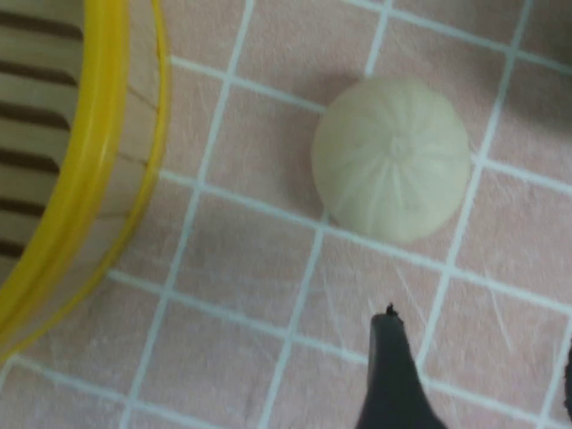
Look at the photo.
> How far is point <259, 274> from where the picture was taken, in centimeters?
19.9 centimeters
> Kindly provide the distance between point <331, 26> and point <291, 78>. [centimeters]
2.4 centimeters
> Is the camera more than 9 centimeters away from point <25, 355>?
Yep
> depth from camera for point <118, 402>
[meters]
0.198 meters
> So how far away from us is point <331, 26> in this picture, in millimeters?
201 millimeters
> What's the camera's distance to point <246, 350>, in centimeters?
19.8 centimeters
